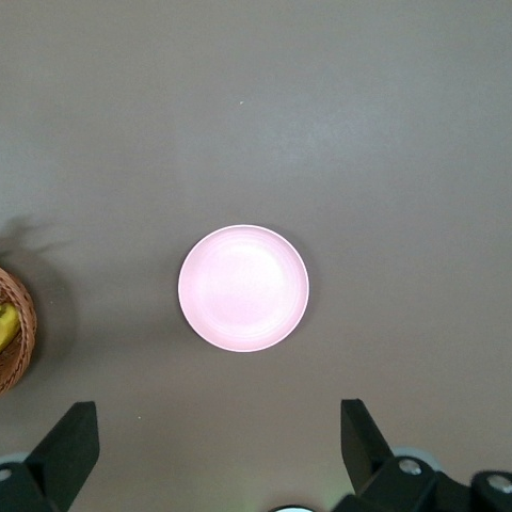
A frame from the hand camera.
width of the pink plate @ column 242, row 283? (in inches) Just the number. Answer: 7.8
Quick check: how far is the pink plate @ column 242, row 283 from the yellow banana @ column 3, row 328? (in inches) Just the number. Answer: 14.1
